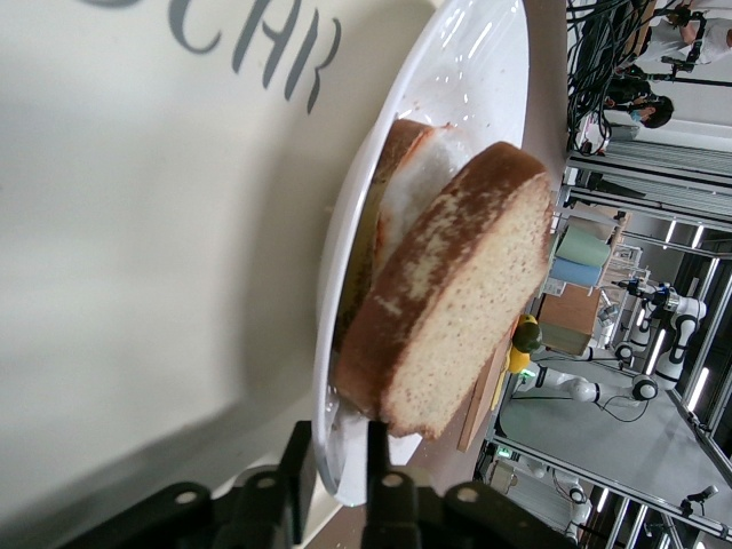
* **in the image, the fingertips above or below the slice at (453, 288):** below
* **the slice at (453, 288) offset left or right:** right 0.04 m
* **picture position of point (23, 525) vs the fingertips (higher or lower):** lower
